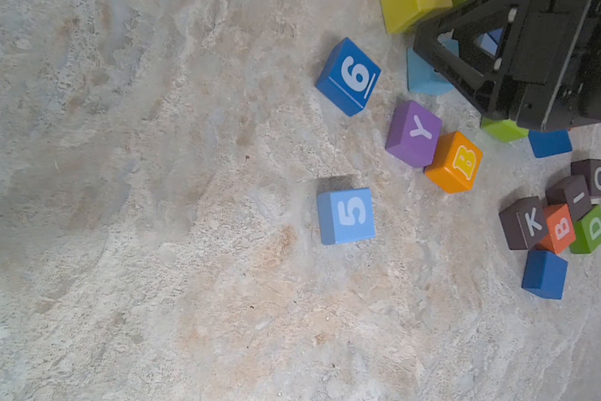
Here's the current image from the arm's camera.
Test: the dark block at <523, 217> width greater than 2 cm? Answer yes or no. Yes
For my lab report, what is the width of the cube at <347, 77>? Around 3.3 cm
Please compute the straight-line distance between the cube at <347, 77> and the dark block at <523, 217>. Around 17.8 cm
